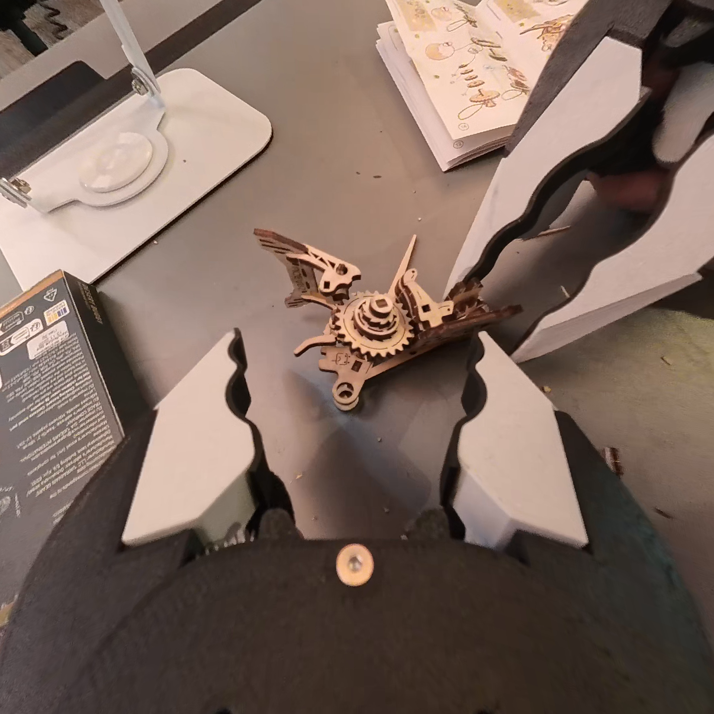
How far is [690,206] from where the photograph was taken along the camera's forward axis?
9.0 cm

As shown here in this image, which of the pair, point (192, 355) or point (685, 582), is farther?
point (192, 355)

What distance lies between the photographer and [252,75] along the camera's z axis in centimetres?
27.3

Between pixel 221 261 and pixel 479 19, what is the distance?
0.938ft

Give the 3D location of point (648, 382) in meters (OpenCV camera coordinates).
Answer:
(0.138, 0.012, 0.142)

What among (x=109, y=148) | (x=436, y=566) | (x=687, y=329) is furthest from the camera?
(x=109, y=148)

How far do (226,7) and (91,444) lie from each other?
0.455 m

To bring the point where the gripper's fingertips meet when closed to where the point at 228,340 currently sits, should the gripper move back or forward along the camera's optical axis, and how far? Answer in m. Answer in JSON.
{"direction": "back", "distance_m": 0.035}

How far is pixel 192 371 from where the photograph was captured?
100mm

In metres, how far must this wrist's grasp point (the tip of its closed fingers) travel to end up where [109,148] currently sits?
0.280

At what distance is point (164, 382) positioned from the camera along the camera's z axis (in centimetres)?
18.1

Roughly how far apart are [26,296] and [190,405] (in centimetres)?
19.7

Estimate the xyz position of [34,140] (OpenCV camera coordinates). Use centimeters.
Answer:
(-31.4, -21.1, 29.2)

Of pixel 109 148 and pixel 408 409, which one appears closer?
pixel 408 409

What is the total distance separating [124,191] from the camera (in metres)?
0.234

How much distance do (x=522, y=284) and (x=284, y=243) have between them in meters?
0.130

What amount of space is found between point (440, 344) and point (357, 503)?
88mm

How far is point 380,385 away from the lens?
16.1cm

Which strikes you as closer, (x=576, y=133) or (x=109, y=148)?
(x=576, y=133)

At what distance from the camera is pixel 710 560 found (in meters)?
0.117

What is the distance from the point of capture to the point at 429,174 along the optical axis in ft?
0.670

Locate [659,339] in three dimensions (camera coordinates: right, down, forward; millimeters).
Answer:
(149, -9, 147)

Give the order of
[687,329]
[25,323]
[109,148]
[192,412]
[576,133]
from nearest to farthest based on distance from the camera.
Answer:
[192,412], [576,133], [687,329], [25,323], [109,148]

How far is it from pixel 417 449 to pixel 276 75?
33.6 cm

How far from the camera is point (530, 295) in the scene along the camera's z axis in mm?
165

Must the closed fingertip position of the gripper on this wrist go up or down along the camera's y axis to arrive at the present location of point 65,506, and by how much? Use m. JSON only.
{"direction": "down", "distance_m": 0.083}

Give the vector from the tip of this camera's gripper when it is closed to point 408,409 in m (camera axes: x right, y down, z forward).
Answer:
(0.026, 0.042, 0.003)
